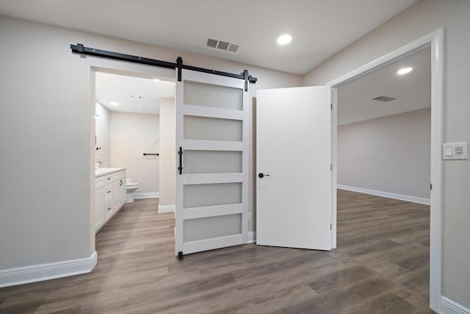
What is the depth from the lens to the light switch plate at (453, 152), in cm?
126.5
